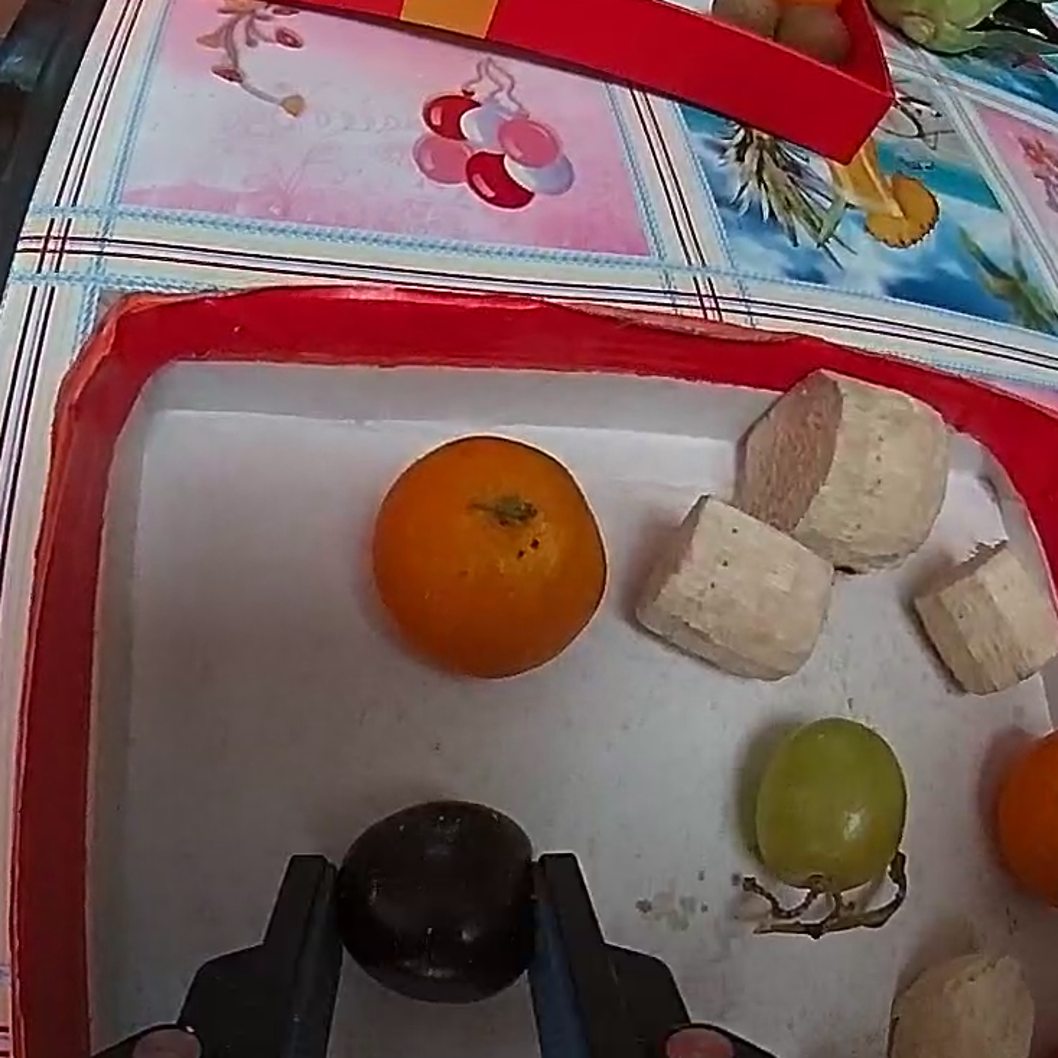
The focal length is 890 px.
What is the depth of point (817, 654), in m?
0.157
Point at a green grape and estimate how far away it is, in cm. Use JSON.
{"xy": [832, 803], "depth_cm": 12.5}
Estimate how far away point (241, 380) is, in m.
0.145
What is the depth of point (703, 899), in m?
0.139
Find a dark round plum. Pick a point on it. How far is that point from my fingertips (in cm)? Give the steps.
Where the fingertips would meet: at (429, 883), depth ≈ 13.1 cm
Dark round plum: at (435, 882), depth ≈ 11.0 cm
Ahead = object depth − fingertip depth = 11.0 − 13.1 = -2.1 cm
Right of the fingertips ≈ 0.1 cm
Down from the fingertips ≈ -0.5 cm
Distance = √(ahead² + right² + down²) = √((-2.1)² + 0.1² + (-0.5)²) = 2.2 cm
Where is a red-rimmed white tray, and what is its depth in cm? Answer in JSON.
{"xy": [71, 572], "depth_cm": 11.8}
